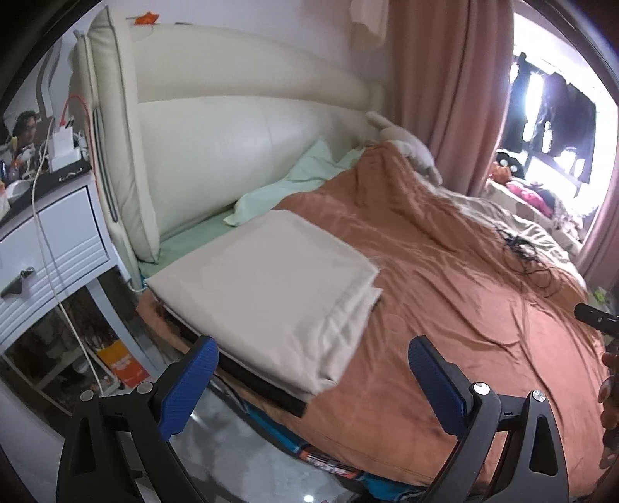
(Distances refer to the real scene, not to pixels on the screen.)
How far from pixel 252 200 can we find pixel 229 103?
1.071 feet

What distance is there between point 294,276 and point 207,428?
60.4 cm

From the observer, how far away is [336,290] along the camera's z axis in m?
0.366

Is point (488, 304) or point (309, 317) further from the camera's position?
point (488, 304)

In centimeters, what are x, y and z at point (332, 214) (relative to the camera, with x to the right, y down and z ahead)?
(6.8, -16.3, 71.1)

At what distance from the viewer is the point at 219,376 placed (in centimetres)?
36.2

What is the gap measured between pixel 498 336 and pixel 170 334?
0.776 m

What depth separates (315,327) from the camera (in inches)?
11.62

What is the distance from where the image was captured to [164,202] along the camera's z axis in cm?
50.6

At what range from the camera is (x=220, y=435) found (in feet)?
1.846

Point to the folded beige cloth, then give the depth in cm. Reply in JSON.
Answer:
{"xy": [271, 286], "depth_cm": 34.0}

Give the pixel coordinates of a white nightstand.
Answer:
[50, 247]

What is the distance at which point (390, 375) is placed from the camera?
366 millimetres

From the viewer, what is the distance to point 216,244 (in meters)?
0.402

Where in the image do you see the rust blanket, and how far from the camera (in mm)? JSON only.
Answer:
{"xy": [445, 294], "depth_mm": 574}

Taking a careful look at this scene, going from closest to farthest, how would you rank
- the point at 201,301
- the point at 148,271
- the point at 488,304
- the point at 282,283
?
the point at 201,301 → the point at 282,283 → the point at 148,271 → the point at 488,304

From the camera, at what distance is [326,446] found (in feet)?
0.917

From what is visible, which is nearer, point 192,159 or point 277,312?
point 277,312

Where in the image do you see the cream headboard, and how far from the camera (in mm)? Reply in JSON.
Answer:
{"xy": [232, 147], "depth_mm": 615}

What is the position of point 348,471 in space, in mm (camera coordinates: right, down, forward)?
(82, 435, 368)

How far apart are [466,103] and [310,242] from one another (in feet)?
5.120
